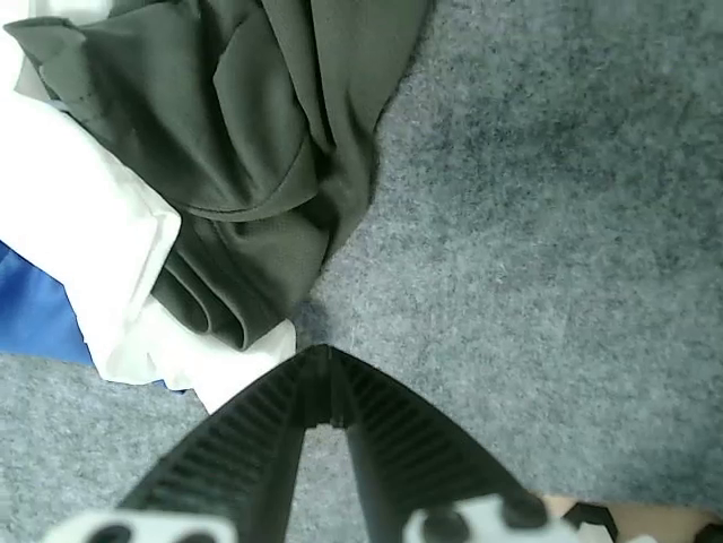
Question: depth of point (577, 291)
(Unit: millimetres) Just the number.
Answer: 202

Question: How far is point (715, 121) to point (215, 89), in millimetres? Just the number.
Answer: 175

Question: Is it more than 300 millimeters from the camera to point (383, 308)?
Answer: nope

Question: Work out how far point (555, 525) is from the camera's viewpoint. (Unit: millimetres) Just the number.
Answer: 74

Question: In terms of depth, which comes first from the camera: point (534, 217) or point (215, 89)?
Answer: point (215, 89)

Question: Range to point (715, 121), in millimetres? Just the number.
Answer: 182

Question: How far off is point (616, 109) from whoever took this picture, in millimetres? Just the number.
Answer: 185

